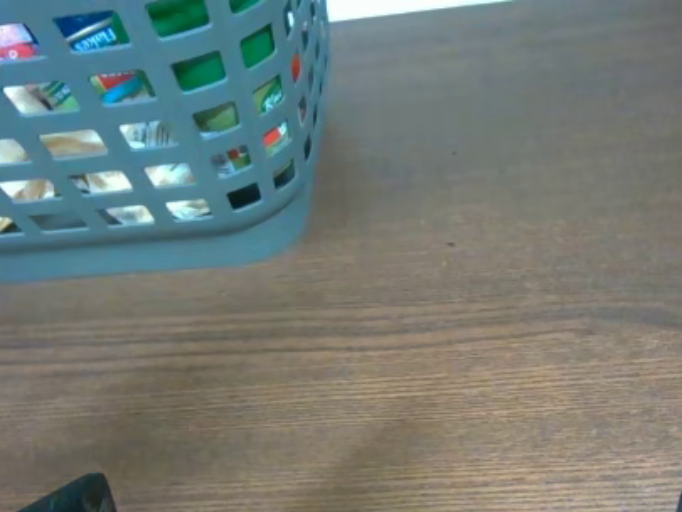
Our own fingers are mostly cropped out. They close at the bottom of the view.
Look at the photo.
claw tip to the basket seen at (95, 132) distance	8.9 in
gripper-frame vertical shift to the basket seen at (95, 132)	up: 1.6 in
